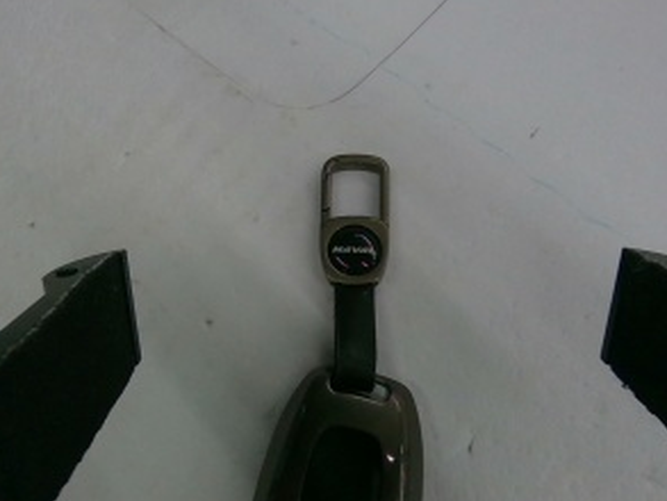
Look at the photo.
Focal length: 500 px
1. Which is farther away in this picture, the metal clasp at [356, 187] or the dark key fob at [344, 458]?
the metal clasp
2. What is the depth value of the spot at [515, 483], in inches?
around 5.2 in
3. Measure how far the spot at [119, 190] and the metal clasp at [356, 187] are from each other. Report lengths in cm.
around 7.7 cm
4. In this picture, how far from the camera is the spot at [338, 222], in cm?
around 14.6 cm
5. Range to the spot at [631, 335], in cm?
around 8.9 cm
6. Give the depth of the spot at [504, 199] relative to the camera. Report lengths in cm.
around 15.5 cm
